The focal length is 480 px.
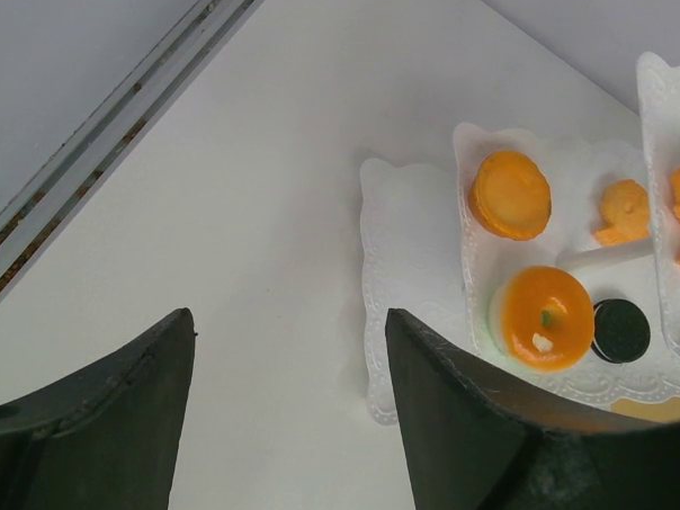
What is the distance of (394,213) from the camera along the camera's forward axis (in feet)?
1.550

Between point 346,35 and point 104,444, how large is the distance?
1.737 ft

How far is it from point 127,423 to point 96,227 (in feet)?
1.183

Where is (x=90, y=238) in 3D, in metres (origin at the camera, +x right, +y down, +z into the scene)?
(-0.214, -0.015, 0.395)

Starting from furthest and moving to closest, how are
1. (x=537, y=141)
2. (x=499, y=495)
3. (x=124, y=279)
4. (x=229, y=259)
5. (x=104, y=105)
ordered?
(x=104, y=105) > (x=229, y=259) > (x=124, y=279) > (x=537, y=141) > (x=499, y=495)

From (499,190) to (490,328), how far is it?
9.0 cm

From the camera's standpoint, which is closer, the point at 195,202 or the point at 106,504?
the point at 106,504

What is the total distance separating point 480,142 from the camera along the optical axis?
1.139 feet

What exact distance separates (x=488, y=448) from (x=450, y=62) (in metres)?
0.558

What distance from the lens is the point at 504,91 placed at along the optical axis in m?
0.576

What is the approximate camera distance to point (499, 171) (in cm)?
32.7

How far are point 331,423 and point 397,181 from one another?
237 mm

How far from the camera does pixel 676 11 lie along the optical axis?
522 millimetres

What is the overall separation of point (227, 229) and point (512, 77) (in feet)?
1.265

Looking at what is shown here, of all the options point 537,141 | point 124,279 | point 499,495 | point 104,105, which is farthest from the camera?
point 104,105

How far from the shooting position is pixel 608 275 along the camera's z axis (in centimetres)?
37.2

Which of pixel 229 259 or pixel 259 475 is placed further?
pixel 229 259

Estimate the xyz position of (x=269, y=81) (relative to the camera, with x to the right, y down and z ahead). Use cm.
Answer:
(-7.2, -17.5, 48.5)

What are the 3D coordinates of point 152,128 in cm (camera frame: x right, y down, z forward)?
(-17.5, -11.8, 43.7)

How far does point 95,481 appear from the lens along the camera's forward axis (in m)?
0.071

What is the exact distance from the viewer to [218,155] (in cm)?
44.8

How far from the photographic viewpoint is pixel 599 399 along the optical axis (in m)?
0.352

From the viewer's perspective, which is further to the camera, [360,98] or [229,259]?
[360,98]
